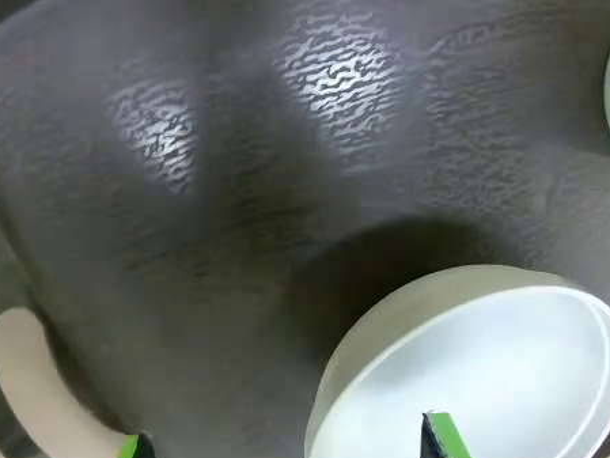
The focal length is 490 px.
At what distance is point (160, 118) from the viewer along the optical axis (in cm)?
14.3

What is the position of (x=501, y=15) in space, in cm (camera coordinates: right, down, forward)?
(6.4, -7.2, 14.5)

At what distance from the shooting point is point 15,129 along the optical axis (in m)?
0.136

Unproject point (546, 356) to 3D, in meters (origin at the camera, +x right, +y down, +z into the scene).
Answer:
(0.085, 0.044, 0.155)

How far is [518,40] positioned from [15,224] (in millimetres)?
179

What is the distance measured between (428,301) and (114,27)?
119 millimetres

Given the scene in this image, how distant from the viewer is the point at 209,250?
0.525 feet

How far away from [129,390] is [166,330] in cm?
3.2

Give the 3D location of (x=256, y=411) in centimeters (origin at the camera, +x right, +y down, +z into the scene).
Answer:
(-2.0, 7.2, 18.6)

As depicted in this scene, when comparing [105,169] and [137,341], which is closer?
[105,169]

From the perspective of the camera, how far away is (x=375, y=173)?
159mm

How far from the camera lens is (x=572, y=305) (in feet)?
0.449

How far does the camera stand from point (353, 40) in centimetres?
14.3

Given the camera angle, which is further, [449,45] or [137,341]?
[137,341]

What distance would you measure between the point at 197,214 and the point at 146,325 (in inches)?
1.80

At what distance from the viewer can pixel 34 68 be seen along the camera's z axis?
0.131 metres

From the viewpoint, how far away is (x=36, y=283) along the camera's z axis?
15.5 centimetres

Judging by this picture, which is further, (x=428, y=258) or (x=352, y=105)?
(x=428, y=258)

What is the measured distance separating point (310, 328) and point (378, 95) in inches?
3.33

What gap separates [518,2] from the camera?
14.4cm

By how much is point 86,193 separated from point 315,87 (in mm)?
79
